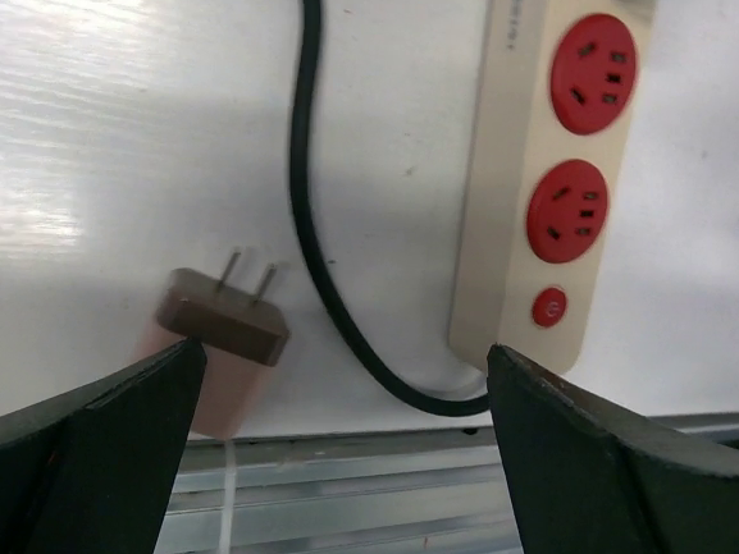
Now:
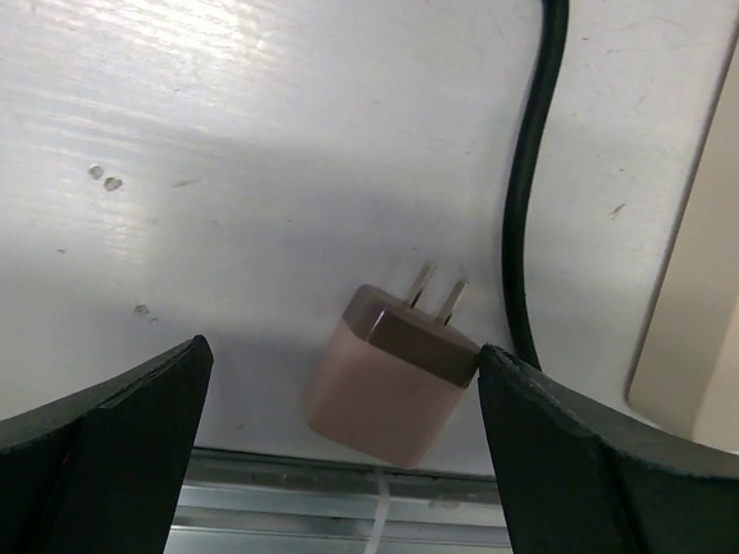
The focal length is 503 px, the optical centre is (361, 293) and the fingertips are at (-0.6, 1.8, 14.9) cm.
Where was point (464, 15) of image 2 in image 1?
out of view
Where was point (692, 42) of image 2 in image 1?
[454, 10]
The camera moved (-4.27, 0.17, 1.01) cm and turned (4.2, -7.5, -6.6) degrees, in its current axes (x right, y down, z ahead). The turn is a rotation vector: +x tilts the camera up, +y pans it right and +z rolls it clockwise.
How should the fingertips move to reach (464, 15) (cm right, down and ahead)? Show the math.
Match in image 1: out of view, so can't triangulate
Depth ≈ 14.6 cm
Right of the camera = (x - centre x) · depth / focal length = (464 - 361) · 14.6 / 503 = 3.0 cm
Down from the camera = (y - centre y) · depth / focal length = (15 - 293) · 14.6 / 503 = -8.1 cm
Offset = (right, down, depth) - fingertips = (3.0, -8.1, 14.6) - (-0.6, 1.8, 14.9) = (3.6, -9.9, -0.3) cm
Is that point where the fingertips would close? no
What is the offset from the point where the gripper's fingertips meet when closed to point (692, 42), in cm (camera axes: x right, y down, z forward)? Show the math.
Match in image 1: (454, 10)
Lens distortion: small
With the camera's turn undone = (454, 10) rotated by (-4.2, 7.5, 6.6) degrees = (550, 63)
Shift in x = 550 - 692 = -142 px
Pixels from centre = 550 - 361 = 189 px
Depth = (focal length · move right - pixels from centre · move ahead) / shift = (503 · (-4.27) - 189 · 1.01) / (-142) = (-2147.81 - 190.89) / (-142) = -2338.7 / (-142) = 16.5 cm
Right of the camera ≈ 11.0 cm
Down from the camera ≈ -8.4 cm
Offset = (right, down, depth) - fingertips = (11.0, -8.4, 16.5) - (-0.6, 1.8, 14.9) = (11.6, -10.2, 1.6) cm
Is that point where the fingertips would close? no
